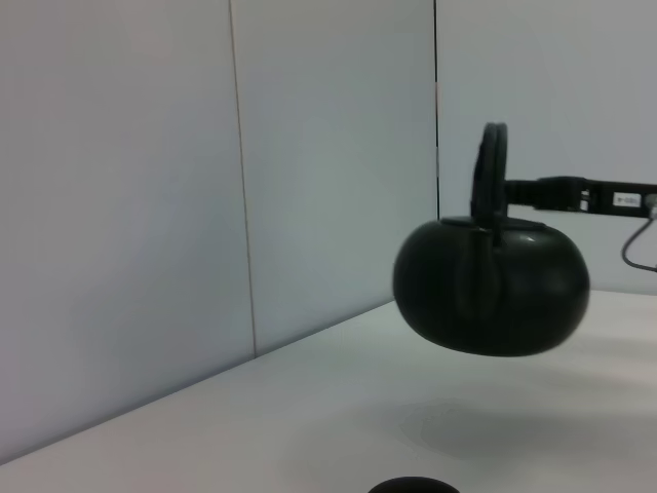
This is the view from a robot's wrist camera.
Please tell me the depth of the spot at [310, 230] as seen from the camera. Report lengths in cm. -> That's 71.0 centimeters.
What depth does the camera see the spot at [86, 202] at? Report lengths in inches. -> That's 19.4 inches.
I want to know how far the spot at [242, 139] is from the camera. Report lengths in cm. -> It's 61.5 centimeters away.
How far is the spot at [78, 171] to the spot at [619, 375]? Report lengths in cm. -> It comes to 47.7 centimeters.
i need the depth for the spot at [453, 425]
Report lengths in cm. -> Looks like 46.5 centimeters.
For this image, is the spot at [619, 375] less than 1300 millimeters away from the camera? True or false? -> True
